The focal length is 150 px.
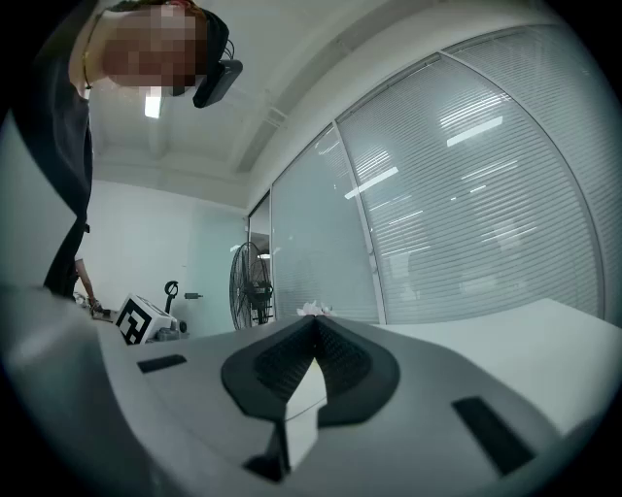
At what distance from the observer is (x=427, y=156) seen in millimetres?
556

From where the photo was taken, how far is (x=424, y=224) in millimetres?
569

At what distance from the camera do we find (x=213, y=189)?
7.126 feet

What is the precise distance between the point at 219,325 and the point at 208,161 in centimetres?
284.2

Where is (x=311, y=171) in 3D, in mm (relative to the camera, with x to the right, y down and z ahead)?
(-22, -659, 1227)

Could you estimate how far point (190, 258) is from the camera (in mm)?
1676

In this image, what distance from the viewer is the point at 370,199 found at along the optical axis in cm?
79.0

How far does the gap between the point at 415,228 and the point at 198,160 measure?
11.046ft

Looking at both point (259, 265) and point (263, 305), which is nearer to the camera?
point (263, 305)

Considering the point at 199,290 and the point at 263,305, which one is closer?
the point at 263,305

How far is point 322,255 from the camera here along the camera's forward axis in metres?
1.021

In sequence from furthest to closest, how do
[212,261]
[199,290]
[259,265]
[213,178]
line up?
1. [213,178]
2. [212,261]
3. [199,290]
4. [259,265]

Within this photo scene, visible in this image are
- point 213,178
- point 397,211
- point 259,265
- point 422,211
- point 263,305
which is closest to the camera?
point 422,211

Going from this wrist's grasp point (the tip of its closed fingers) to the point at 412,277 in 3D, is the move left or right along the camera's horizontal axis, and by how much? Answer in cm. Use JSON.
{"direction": "right", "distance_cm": 45.3}

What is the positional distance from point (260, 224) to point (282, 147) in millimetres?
1135

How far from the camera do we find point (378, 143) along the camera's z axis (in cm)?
77.0

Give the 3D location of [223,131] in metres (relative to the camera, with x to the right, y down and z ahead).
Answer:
(-1.500, -1.878, 1.832)

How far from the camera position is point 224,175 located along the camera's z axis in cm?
238.2

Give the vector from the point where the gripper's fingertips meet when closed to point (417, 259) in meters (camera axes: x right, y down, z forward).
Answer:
(0.471, 0.013, 0.472)

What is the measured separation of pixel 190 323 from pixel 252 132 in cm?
286.2

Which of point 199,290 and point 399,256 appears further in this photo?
point 199,290

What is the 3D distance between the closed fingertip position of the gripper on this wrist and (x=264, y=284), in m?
1.110

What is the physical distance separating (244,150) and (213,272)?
2057 mm

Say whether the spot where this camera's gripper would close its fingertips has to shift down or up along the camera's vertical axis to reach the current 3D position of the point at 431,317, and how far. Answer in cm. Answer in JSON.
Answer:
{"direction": "down", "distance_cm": 25.8}

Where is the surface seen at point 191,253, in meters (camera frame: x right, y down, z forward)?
(-1.700, 0.123, 1.702)

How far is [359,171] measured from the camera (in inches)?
34.05

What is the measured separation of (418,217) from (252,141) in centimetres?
263.6
